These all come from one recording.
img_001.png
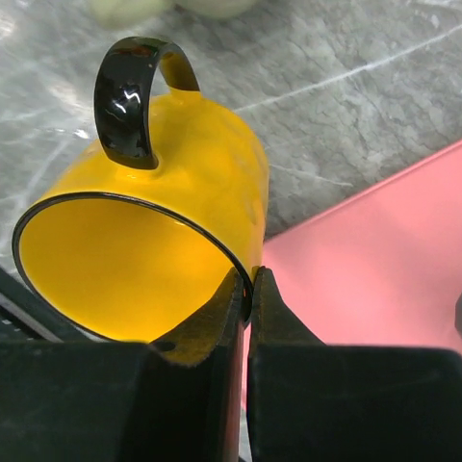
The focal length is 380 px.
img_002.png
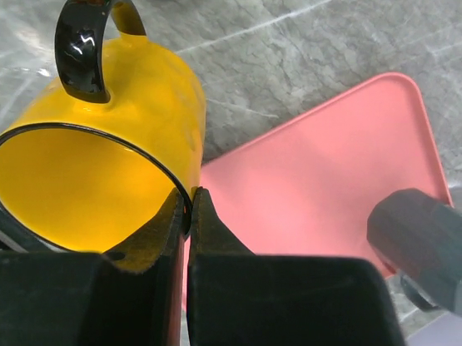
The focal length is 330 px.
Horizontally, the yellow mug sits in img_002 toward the left.
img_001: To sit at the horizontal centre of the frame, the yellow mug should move right.
